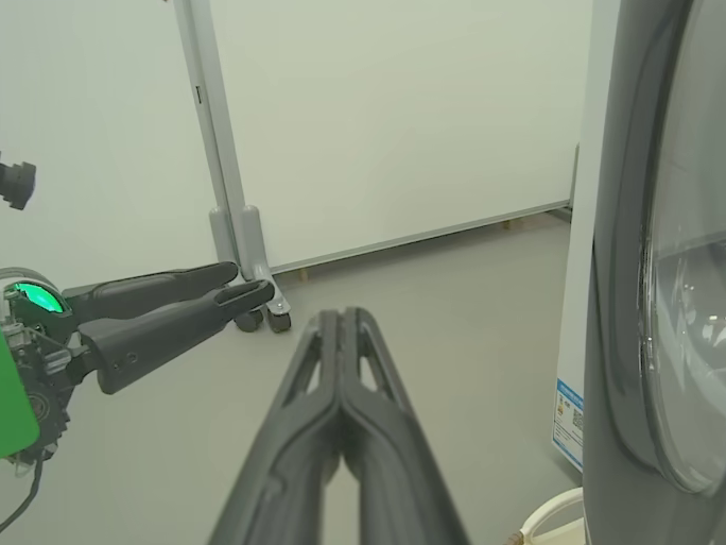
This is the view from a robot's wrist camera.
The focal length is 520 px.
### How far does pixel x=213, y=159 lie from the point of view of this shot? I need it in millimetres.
1062 millimetres

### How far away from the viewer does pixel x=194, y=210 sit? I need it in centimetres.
109.7 centimetres

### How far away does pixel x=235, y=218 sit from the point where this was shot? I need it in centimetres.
112.4 centimetres

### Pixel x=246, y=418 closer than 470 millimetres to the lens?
Nope

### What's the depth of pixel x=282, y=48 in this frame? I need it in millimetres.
1013 millimetres

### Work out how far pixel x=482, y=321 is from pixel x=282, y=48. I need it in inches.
27.3 inches

